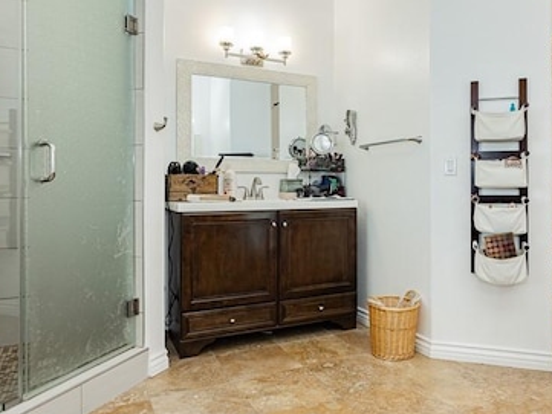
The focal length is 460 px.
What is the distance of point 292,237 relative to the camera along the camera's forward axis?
2.95 metres

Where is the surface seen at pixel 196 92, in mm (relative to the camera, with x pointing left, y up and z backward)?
(537, 801, -3259)

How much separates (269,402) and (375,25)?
248 centimetres

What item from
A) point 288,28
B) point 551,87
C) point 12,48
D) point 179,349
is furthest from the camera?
point 288,28

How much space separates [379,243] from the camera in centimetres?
314

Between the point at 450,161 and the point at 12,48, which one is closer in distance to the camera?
the point at 12,48

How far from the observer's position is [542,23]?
90.6 inches

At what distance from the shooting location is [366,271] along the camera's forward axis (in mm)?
3306

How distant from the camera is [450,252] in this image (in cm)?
258

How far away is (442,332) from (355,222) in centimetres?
91

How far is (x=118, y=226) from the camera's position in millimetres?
2413

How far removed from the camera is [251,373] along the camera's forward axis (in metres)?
2.49

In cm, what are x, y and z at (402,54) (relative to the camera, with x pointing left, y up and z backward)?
(-81, 97, -284)

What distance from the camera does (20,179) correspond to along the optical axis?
6.47 ft

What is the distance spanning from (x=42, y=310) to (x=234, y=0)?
7.97 feet

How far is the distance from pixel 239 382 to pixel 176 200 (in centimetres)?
111

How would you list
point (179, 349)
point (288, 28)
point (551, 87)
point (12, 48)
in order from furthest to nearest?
point (288, 28) → point (179, 349) → point (551, 87) → point (12, 48)

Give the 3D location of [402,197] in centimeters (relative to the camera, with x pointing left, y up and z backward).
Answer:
(-82, 6, -287)

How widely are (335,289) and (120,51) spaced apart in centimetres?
191

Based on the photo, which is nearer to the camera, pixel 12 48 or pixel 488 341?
pixel 12 48

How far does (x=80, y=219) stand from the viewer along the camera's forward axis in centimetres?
220

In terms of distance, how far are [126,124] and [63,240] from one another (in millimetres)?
675

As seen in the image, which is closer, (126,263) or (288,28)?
(126,263)
